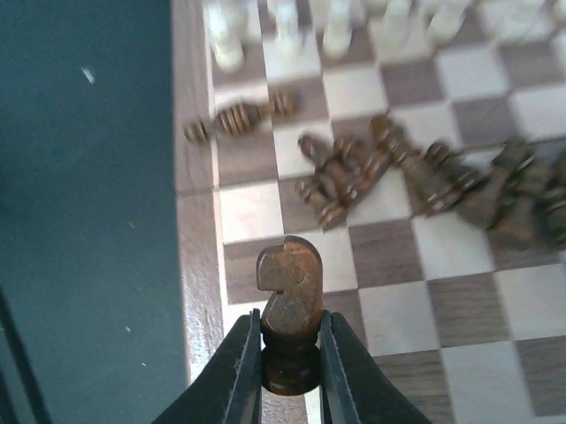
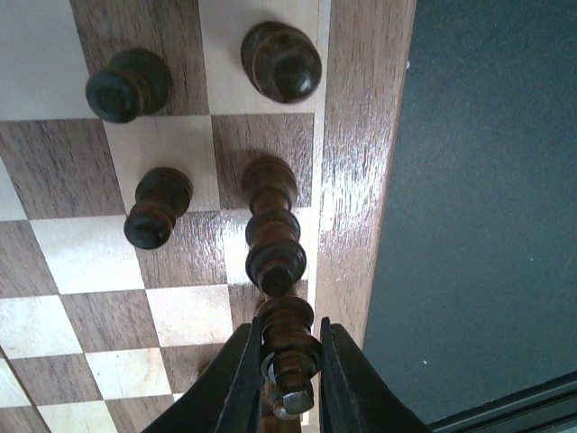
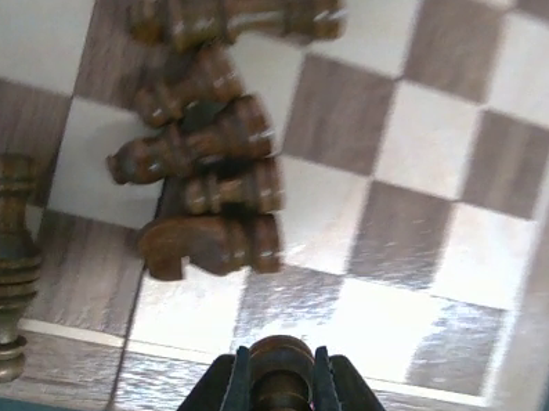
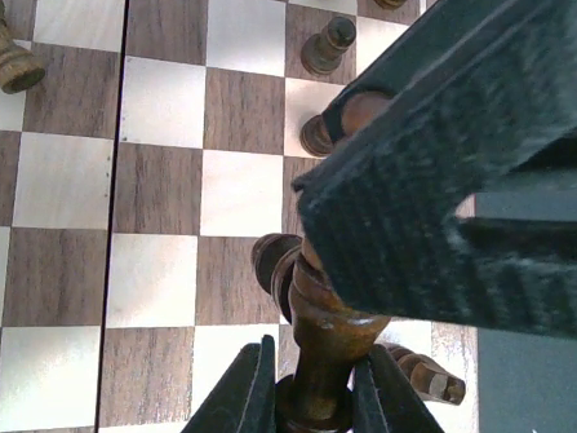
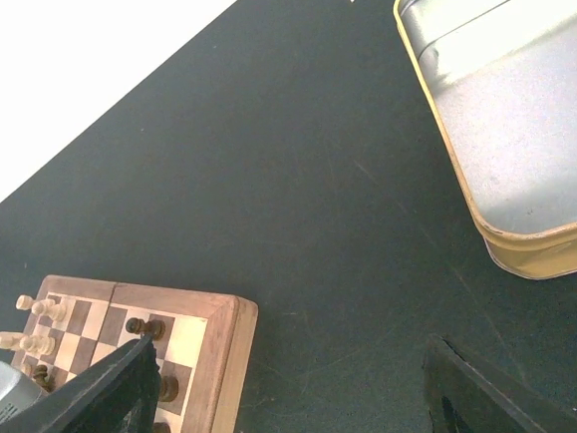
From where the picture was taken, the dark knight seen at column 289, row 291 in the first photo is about 84 millimetres away.
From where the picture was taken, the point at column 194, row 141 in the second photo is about 103 millimetres away.
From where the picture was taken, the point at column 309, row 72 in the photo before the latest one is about 195 millimetres away.
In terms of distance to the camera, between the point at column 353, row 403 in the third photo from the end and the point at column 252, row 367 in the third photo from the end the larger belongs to the point at column 252, row 367 in the third photo from the end.
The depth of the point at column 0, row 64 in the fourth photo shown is 153 millimetres.
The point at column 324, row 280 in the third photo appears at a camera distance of 165 millimetres.
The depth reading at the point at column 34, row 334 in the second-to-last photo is 161 millimetres.
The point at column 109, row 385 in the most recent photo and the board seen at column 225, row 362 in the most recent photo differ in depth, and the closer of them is the point at column 109, row 385 in the most recent photo.
